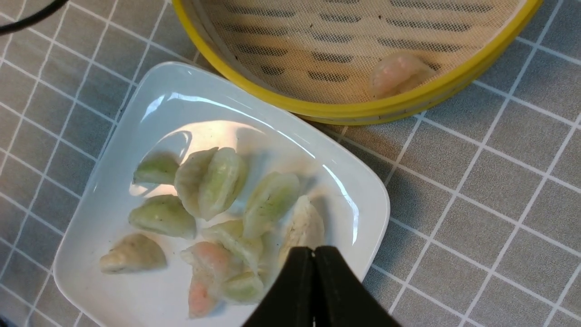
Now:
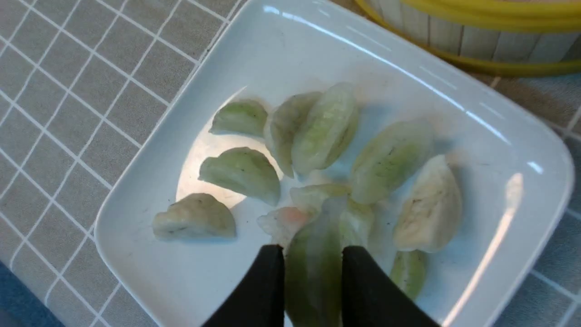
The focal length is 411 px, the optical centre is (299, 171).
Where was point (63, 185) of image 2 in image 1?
[21, 234]
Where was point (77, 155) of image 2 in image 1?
[27, 208]
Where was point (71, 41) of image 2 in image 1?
[1, 107]
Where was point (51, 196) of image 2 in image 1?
[12, 244]
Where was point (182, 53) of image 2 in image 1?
[100, 114]
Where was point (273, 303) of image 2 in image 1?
on the gripper
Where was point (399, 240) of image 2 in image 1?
[281, 260]
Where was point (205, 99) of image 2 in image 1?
[125, 157]
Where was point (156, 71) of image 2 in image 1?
[81, 130]
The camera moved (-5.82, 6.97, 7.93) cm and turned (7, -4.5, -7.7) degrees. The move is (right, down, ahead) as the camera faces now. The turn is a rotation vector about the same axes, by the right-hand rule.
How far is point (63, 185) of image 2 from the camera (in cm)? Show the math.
Match in image 1: (21, 234)
Lens distortion: small
Without the rotation = (21, 234) rotated by (-7, 4.5, 7.7) degrees = (52, 247)
Disparity in y = 247 - 185 = 62 px
Pixels from centre = 247 - 171 = 76 px
Depth = (focal length * move down - pixels from centre * move ahead) / disparity = (411 * 6.97 - 76 * 7.93) / 62 = (2864.67 - 602.68) / 62 = 2261.99 / 62 = 36.5 cm
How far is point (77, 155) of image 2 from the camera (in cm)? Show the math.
Match in image 1: (27, 208)
Lens distortion: small
Without the rotation = (27, 208) rotated by (-7, 4.5, 7.7) degrees = (62, 223)
Disparity in y = 223 - 155 = 68 px
Pixels from centre = 223 - 171 = 52 px
Depth = (focal length * move down - pixels from centre * move ahead) / disparity = (411 * 6.97 - 52 * 7.93) / 68 = (2864.67 - 412.36) / 68 = 2452.31 / 68 = 36.1 cm
